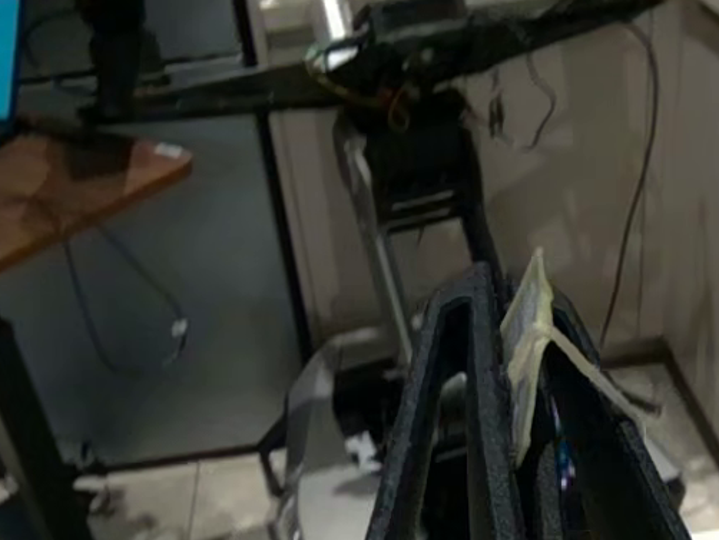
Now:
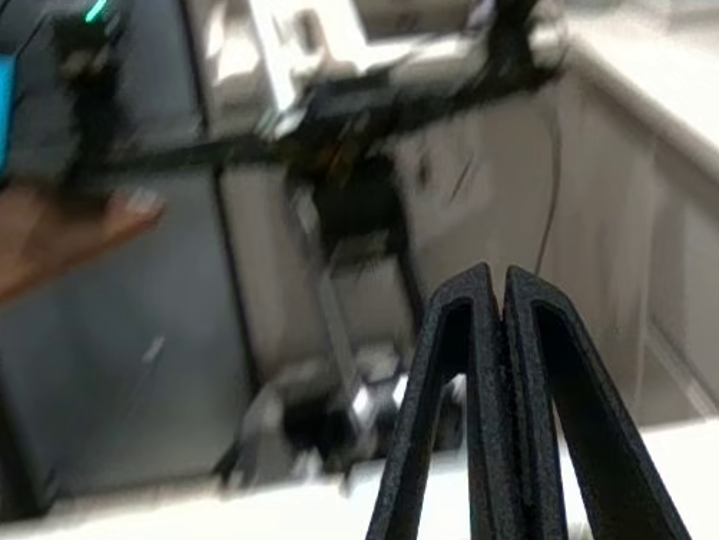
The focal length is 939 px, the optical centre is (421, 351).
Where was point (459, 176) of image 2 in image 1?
[540, 118]
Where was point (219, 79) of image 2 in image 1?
[267, 2]
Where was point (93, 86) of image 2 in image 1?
[112, 13]
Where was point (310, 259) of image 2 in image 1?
[365, 213]
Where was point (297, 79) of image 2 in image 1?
[349, 6]
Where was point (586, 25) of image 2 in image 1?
out of view
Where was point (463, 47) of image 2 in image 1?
out of view
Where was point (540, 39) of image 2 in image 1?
out of view
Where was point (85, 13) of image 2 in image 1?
out of view
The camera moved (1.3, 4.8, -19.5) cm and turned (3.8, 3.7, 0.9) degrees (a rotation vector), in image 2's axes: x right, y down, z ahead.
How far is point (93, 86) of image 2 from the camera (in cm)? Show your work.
Match in image 1: (112, 13)
Lens distortion: small
Without the rotation = (112, 13) rotated by (-3.8, -3.7, -0.9) degrees = (46, 80)
Disparity in x = 46 - 93 = -47 px
Pixels from centre = 46 - 421 = -375 px
Depth = (focal length · move right - pixels from centre · move ahead) / disparity = (939 · 1.3 - (-375) · (-19.5)) / (-47) = (1220.7 - 7312.5) / (-47) = -6091.8 / (-47) = 129.6 cm
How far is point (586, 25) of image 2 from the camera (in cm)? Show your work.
Match in image 1: out of view, so can't triangulate
Estimated depth ≈ 176.4 cm
